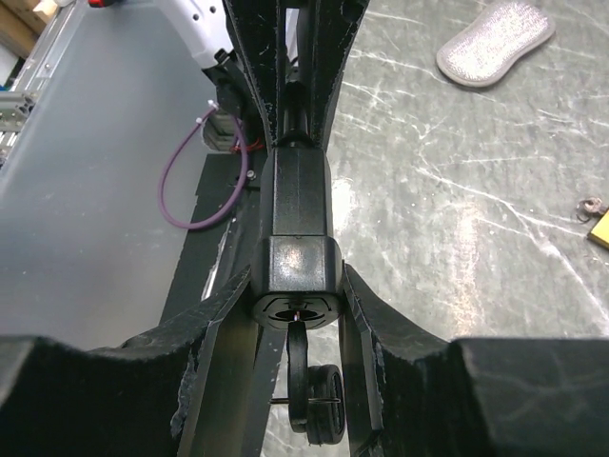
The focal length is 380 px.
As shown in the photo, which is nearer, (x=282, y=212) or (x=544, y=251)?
(x=282, y=212)

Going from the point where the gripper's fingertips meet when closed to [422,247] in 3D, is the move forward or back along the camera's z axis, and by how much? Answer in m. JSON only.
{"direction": "forward", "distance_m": 0.268}

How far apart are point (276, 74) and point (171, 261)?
394 mm

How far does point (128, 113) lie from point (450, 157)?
0.493m

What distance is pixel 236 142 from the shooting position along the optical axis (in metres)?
0.514

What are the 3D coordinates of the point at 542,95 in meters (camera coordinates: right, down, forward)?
(0.284, -0.161, 0.455)

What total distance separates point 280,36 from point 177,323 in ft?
0.310

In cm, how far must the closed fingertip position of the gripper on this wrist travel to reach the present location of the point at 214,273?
33.0

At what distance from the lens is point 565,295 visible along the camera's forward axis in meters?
0.368

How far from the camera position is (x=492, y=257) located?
0.397 metres

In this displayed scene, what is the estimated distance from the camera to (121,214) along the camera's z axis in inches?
20.56

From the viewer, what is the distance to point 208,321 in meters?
0.087

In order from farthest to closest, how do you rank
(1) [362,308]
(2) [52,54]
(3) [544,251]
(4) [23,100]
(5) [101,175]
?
1. (2) [52,54]
2. (4) [23,100]
3. (5) [101,175]
4. (3) [544,251]
5. (1) [362,308]

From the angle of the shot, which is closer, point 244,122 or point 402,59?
point 244,122

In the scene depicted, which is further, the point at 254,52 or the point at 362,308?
the point at 254,52

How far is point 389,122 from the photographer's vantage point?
48.9 cm

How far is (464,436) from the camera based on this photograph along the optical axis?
3.2 cm

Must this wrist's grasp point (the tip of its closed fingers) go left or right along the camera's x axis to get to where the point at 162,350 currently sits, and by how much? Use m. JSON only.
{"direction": "left", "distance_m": 0.021}

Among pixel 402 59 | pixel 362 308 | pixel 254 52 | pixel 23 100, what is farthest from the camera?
pixel 23 100

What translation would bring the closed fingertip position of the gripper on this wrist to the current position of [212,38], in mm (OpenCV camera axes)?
(-92, -203, 217)

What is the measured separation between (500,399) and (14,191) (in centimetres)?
74.3

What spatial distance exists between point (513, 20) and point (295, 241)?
53.7 cm

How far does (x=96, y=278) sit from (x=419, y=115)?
1.554ft

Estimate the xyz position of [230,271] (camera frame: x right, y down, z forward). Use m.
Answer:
(-0.098, 0.055, 0.454)

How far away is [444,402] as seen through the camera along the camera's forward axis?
0.119 feet

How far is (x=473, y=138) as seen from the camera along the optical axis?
45.4 centimetres

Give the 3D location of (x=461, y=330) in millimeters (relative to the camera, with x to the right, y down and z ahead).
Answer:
(151, 106, 377)
